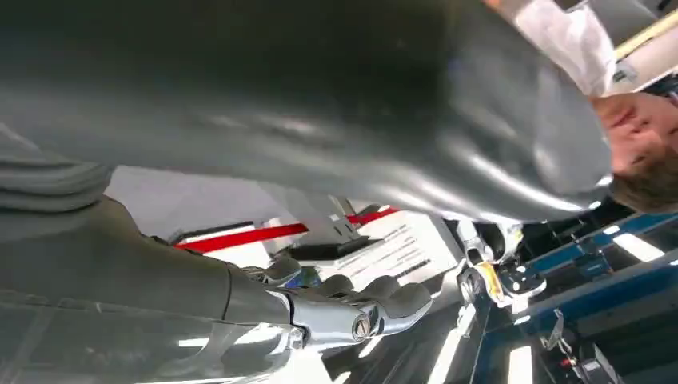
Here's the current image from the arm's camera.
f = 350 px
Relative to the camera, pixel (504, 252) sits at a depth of 176 centimetres.
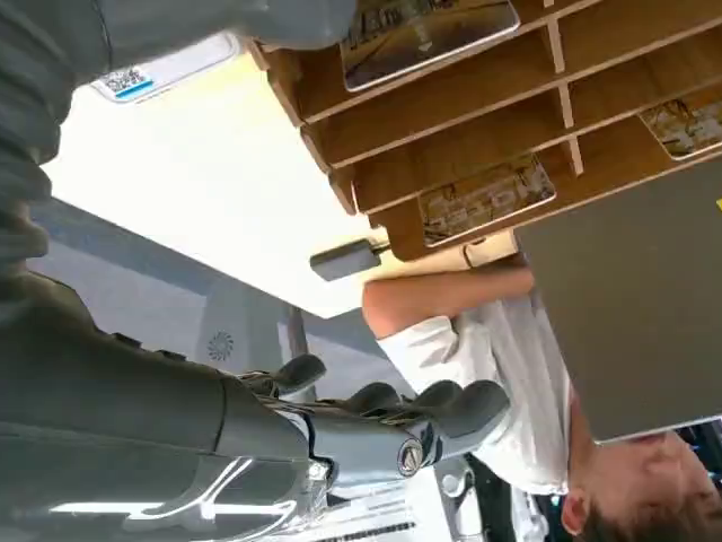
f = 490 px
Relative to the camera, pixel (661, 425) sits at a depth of 30 centimetres.
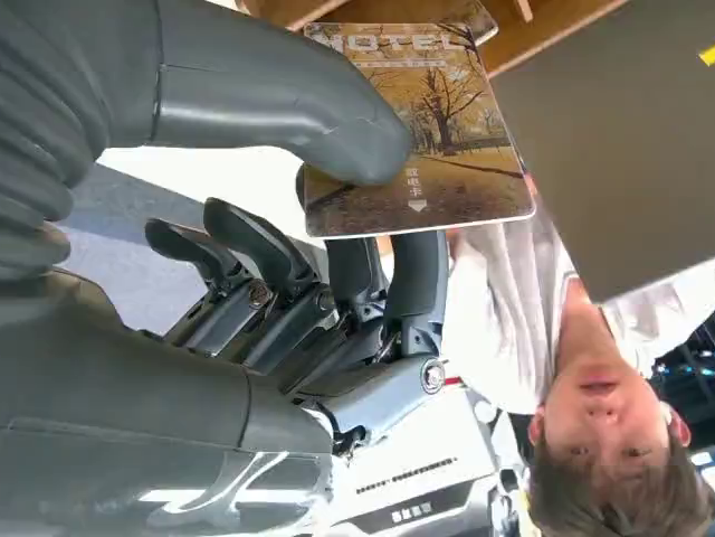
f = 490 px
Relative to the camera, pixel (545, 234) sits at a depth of 67 centimetres.
